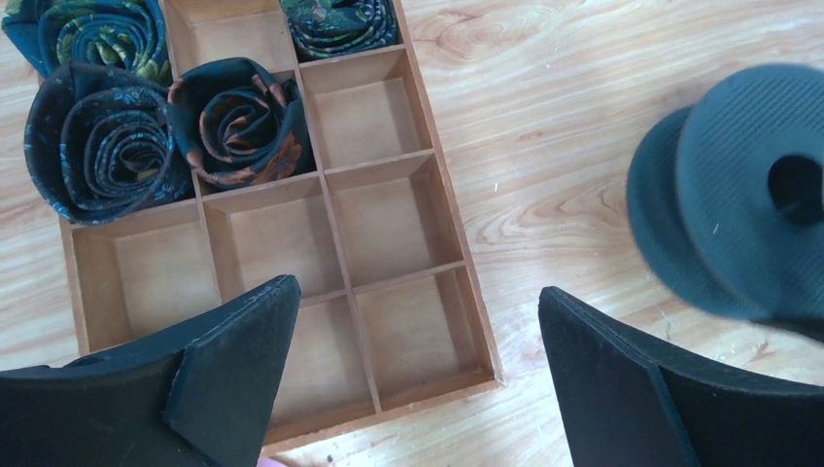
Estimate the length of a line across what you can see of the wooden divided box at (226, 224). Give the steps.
True size ≈ 25.8 cm
Opposite edges: (69, 268), (444, 164)
Apparent size = √((444 − 69)² + (268 − 164)²) = 389 px
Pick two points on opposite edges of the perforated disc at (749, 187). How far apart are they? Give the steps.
True size ≈ 17.6 cm
Opposite edges: (749, 68), (749, 300)
Apparent size = 300 − 68 = 232 px
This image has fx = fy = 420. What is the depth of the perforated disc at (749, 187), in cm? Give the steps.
Depth = focal length × true size / apparent size = 420 × 17.6 / 232 = 31.9 cm
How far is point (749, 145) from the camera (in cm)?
30.9
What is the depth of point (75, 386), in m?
0.05
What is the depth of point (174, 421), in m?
0.08
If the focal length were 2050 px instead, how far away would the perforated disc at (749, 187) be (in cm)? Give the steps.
Depth = focal length × true size / apparent size = 2050 × 17.6 / 232 = 155.5 cm
